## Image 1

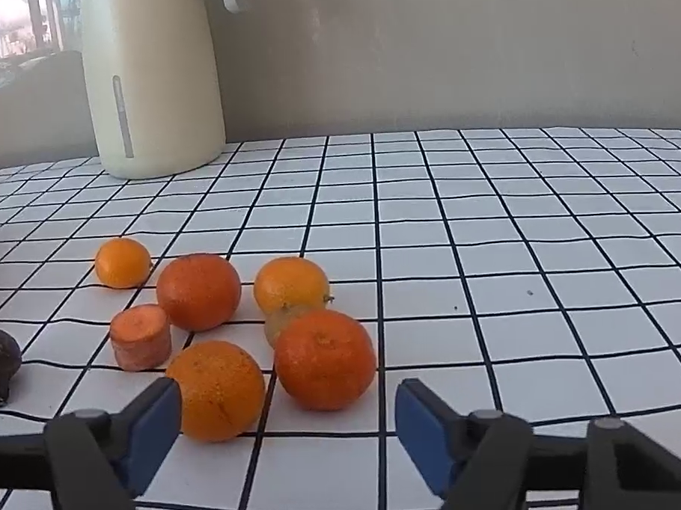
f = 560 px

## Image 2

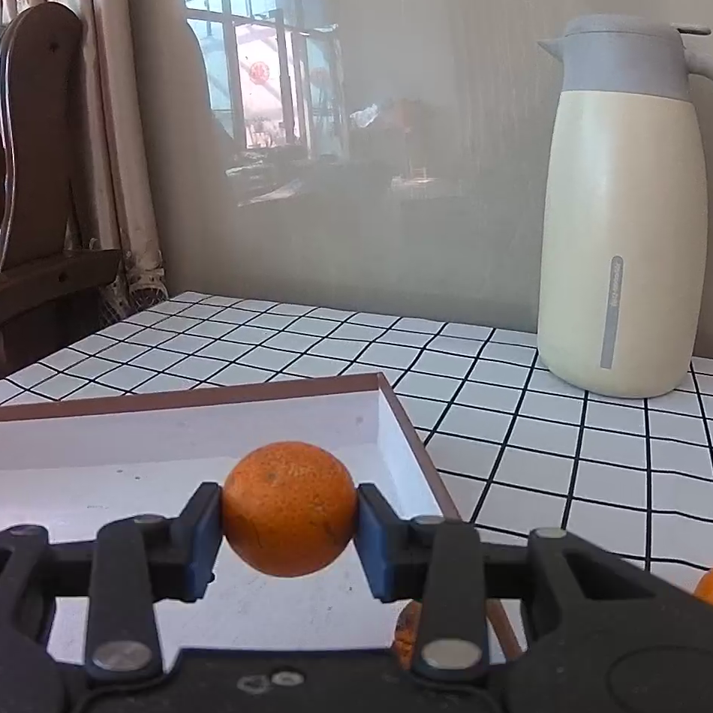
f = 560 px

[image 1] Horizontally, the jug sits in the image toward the left.
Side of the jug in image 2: right.
